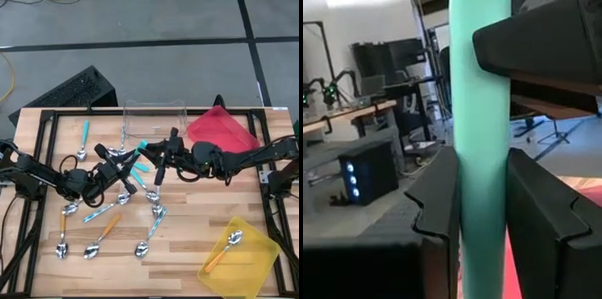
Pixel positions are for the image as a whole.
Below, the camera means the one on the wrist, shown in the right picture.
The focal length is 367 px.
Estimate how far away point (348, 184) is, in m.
3.388
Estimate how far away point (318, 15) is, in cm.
501.7
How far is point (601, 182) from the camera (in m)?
0.734
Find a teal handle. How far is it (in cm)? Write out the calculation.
Position in the image: (480, 89)
Endpoints: (453, 115), (509, 115)
Apparent span = 509 - 453 = 56 px
Physical span: about 1.5 cm
Depth = focal length * physical span / apparent span = 367 * 1.5 / 56 = 9.8 cm
